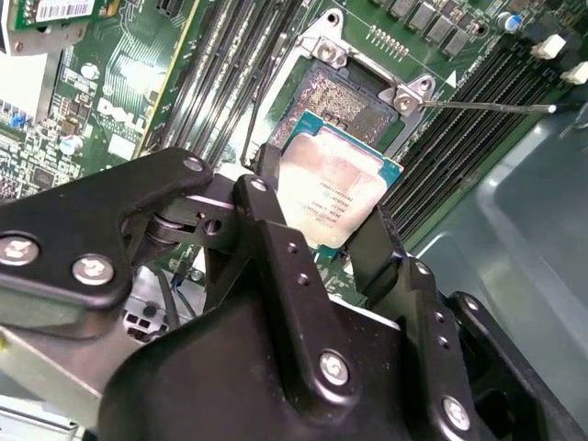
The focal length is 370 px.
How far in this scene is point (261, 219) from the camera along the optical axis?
0.320 ft

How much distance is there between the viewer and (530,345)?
13.9 centimetres

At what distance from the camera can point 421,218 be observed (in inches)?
8.76

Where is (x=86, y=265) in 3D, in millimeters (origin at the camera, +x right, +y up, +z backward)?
(-36, -8, -63)

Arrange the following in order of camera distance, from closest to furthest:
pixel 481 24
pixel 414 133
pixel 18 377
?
pixel 18 377, pixel 481 24, pixel 414 133

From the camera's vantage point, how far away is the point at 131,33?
174 mm

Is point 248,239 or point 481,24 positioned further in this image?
point 481,24

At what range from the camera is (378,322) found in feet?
0.307

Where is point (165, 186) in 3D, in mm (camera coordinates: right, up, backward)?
(-33, 8, -93)

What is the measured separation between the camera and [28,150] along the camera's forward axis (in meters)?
0.209

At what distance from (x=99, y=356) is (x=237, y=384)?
2.4 centimetres

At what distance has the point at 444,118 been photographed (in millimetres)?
189

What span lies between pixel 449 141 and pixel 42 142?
0.750ft

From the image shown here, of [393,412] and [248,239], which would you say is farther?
[248,239]

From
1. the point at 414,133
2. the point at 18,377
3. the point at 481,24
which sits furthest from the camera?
the point at 414,133

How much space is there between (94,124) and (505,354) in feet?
0.707

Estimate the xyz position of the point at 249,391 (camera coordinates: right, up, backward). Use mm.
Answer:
(-7, -29, -60)

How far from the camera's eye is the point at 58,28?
0.136 m

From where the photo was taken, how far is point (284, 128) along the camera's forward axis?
0.195 metres

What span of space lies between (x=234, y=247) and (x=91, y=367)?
2.31 inches

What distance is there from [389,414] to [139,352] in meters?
0.048

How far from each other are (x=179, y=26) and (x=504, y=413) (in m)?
0.195
